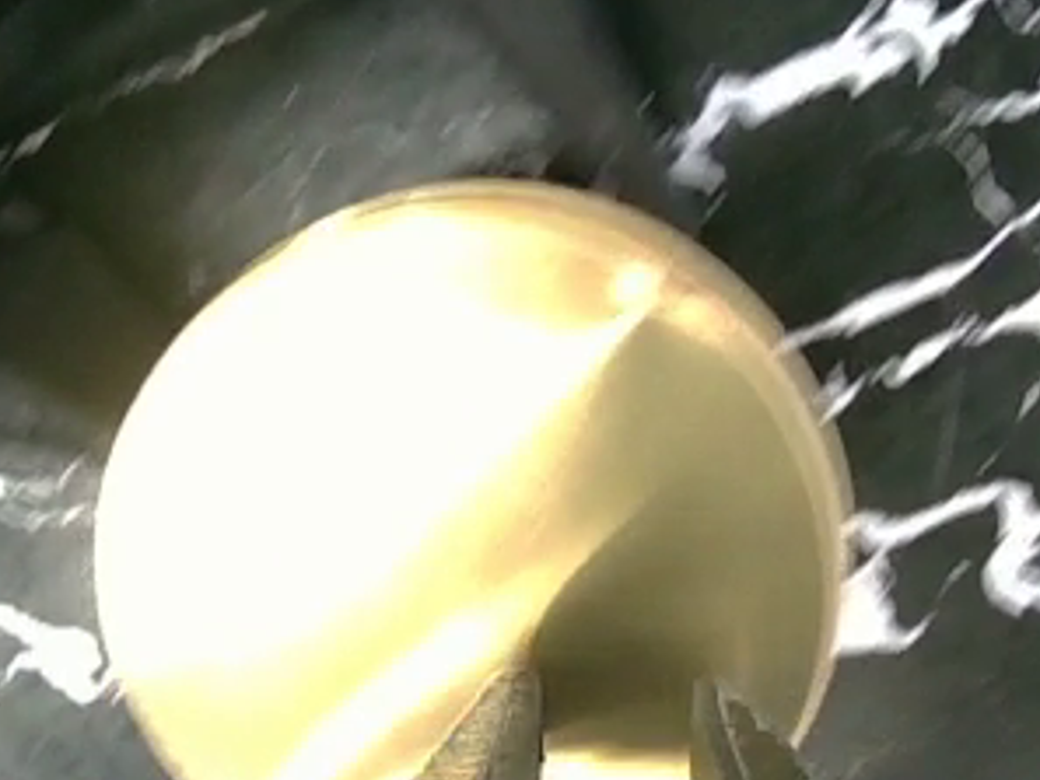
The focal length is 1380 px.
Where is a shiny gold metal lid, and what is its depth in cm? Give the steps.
Location: (488, 431)
Endpoints: (111, 464), (836, 607)
Size in pixels = √((836 − 111)² + (607 − 464)²) = 739 px
Real size ≈ 8.0 cm
Distance from the camera = focal length × real size ÷ size in pixels = 1380 × 8.0 ÷ 739 = 14.9 cm
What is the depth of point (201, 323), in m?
0.145
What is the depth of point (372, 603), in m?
0.150
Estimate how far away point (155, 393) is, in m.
0.146
